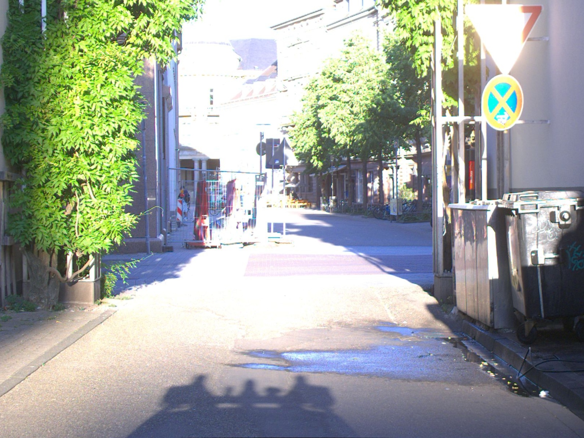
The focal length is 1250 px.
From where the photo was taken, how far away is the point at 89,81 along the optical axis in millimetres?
15317

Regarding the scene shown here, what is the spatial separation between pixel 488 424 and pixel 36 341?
17.6ft

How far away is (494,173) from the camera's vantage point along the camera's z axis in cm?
1565

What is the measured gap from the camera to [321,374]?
1056 centimetres

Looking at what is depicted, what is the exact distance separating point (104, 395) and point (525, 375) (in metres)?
3.67

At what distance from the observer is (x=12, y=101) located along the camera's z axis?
592 inches

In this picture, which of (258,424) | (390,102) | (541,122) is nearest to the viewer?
(258,424)

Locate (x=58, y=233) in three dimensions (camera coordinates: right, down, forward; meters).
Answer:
(-2.80, 0.17, 14.99)

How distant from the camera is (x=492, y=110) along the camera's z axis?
1566cm

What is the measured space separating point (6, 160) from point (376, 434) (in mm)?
8073

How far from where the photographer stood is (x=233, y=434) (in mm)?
7854

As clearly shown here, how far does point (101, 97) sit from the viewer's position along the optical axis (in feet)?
49.9

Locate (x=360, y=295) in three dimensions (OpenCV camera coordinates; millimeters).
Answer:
(924, 1029, 16843)

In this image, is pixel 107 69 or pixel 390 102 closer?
pixel 107 69

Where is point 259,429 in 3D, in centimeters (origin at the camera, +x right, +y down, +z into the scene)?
(-21, 135, 809)

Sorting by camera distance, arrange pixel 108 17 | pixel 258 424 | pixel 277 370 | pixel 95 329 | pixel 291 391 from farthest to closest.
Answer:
1. pixel 108 17
2. pixel 95 329
3. pixel 277 370
4. pixel 291 391
5. pixel 258 424

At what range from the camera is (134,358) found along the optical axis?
434 inches

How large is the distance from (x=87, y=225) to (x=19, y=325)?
2160mm

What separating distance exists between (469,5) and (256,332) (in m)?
5.20

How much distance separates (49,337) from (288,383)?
136 inches

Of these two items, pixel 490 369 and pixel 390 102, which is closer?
pixel 490 369

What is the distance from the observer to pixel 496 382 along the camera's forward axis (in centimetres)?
1018

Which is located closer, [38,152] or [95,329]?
[95,329]
